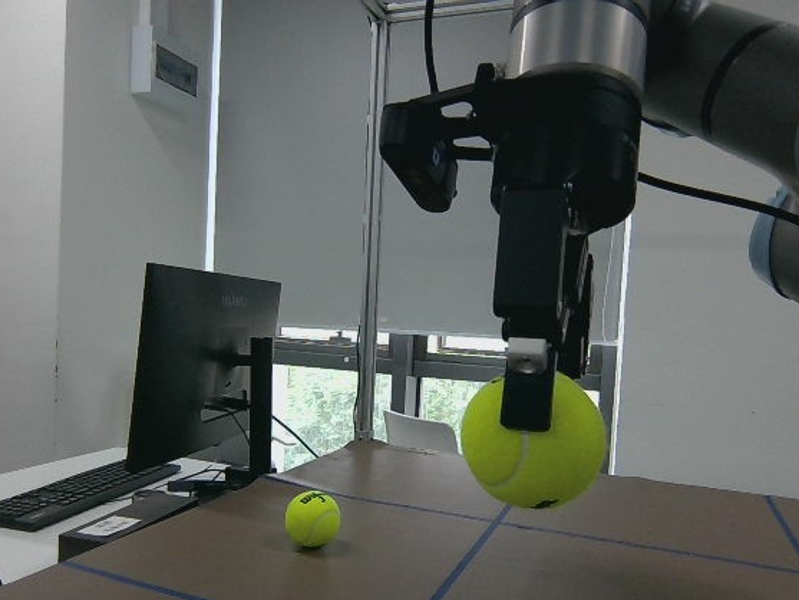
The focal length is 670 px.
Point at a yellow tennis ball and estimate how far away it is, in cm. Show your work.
Pixel: (531, 470)
Endpoints: (463, 447), (606, 436)
Size in pixels = sqrt((606 - 463)**2 + (447 - 436)**2) = 143 px
Actual size ~ 6.5 cm
Depth = focal length * actual size / size in pixels = 670 * 6.5 / 143 = 30.5 cm
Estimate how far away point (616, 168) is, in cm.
32.2
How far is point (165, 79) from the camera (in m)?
2.42
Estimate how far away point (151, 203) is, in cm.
244.3
